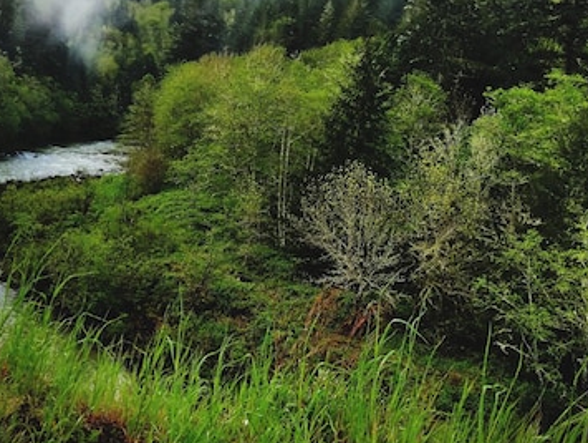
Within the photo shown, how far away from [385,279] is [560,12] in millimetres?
20059

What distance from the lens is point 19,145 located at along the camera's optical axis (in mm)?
61423

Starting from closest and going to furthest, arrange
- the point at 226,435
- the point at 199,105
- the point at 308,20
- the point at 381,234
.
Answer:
1. the point at 226,435
2. the point at 381,234
3. the point at 199,105
4. the point at 308,20

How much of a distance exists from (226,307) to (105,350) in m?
20.3

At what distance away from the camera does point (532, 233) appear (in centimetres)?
1931

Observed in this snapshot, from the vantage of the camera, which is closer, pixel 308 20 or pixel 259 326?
pixel 259 326

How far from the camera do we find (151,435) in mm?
2796

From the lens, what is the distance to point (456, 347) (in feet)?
71.2

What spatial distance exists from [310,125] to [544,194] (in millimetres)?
15835

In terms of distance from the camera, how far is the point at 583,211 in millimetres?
19108

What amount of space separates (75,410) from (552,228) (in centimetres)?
2141

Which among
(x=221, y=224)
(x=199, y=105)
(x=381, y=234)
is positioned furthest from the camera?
(x=199, y=105)

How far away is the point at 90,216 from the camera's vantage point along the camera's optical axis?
3315 centimetres

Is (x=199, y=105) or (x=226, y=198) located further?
(x=199, y=105)

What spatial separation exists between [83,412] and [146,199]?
1414 inches

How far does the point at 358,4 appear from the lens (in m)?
72.4

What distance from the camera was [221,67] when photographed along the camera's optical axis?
4842cm

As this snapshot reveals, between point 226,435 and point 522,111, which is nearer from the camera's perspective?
point 226,435

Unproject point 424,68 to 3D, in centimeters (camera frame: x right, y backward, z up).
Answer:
(969, -3635, 1126)

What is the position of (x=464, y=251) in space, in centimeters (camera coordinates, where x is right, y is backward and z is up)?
(711, -2115, -118)

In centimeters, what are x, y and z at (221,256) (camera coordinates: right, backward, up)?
(-371, -2784, -169)

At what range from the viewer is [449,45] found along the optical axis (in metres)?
34.4

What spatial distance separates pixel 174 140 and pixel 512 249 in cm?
3110
